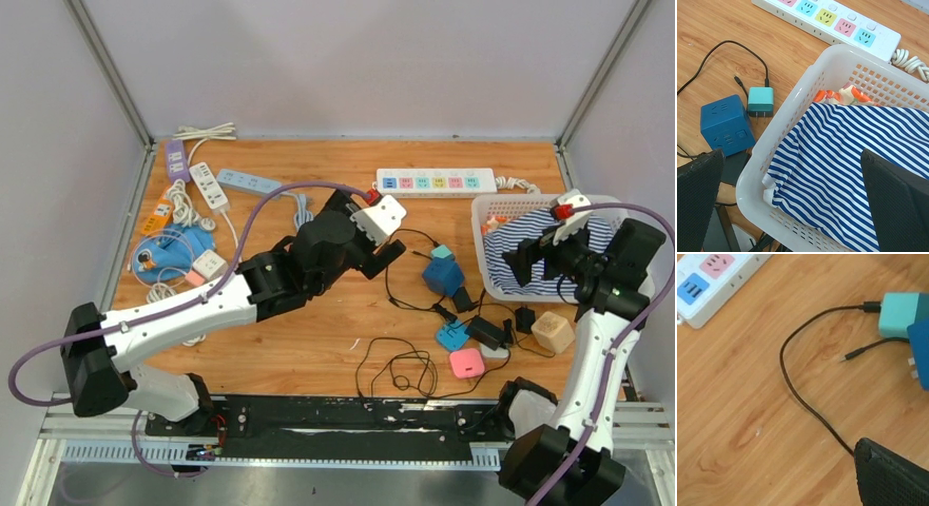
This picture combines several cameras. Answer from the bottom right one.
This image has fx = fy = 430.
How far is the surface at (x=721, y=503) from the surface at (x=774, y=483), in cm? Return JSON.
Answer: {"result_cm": 5.7}
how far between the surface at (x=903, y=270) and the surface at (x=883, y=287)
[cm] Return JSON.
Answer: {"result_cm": 2.8}
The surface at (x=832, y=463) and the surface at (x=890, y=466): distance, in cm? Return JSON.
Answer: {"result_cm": 29.4}
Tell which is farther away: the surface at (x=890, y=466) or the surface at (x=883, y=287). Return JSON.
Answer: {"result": "surface at (x=883, y=287)"}
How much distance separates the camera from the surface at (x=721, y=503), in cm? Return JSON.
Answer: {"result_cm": 41.4}
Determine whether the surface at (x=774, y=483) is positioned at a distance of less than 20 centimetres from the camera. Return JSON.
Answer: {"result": false}
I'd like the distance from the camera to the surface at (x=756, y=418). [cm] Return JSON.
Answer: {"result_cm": 44.1}
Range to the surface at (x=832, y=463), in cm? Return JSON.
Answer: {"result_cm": 40.9}
